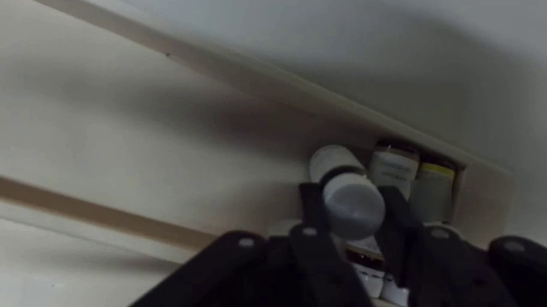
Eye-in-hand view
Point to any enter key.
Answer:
I don't see any enter key in this image.
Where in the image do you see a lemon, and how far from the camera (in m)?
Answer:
No lemon in view, so I can't say.
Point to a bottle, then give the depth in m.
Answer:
<353, 205>, 0.16 m
